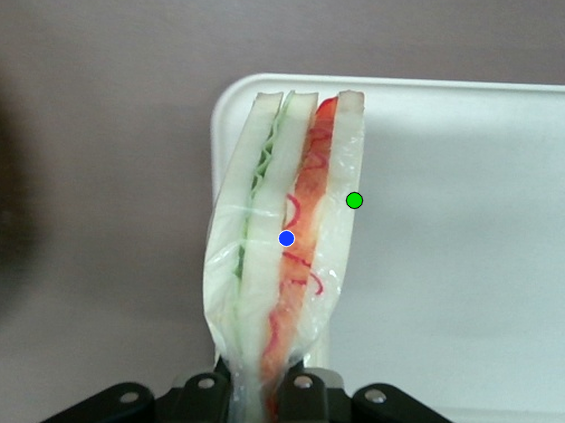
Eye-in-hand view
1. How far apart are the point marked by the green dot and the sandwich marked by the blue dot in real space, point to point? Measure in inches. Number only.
1.0
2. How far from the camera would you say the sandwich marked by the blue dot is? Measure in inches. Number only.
5.4
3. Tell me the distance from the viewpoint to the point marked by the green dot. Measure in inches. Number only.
5.6
